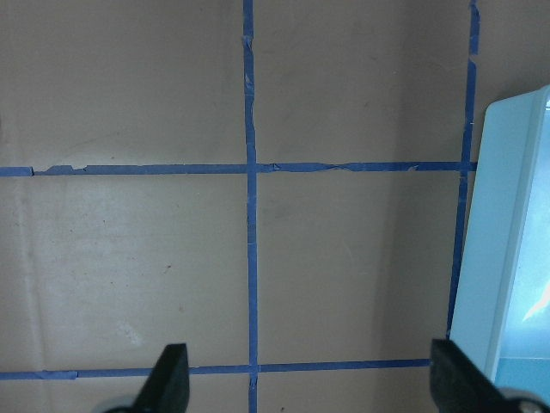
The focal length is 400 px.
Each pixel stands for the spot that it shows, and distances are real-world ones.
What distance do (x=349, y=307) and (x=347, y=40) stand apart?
299mm

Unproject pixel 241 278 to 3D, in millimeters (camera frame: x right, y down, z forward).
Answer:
(-44, 85, 456)

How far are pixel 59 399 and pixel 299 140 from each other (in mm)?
418

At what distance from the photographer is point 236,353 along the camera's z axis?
0.473 m

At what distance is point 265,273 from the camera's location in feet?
1.497

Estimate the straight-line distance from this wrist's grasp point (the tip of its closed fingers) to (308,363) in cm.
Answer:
34.8

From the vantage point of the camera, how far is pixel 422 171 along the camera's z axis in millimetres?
444

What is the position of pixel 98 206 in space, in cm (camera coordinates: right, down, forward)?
(-19.8, 0.2, 43.2)

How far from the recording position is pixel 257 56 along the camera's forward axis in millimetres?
411

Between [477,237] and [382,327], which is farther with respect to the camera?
[382,327]

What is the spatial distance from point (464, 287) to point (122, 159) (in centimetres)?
40.6

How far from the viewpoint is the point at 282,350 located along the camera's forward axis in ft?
1.560

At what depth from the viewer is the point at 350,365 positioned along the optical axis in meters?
0.484

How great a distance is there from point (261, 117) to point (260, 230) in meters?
0.124

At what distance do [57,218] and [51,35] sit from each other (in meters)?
0.188

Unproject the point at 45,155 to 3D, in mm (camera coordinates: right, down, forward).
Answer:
(-247, -51, 419)

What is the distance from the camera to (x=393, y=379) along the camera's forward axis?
1.612 ft

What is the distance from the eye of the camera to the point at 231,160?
0.430 meters

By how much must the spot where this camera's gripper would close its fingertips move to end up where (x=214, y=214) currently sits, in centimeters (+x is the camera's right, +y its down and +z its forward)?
(-8.3, -4.8, 28.1)

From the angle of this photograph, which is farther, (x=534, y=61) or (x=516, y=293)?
(x=516, y=293)

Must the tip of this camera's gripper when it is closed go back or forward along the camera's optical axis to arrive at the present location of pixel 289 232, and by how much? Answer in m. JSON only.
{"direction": "forward", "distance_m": 0.289}

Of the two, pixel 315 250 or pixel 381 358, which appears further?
pixel 381 358

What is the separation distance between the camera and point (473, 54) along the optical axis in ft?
1.388

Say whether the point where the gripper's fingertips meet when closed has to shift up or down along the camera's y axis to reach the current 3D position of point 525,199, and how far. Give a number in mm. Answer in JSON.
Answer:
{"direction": "up", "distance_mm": 64}

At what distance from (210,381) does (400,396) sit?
9.32 inches
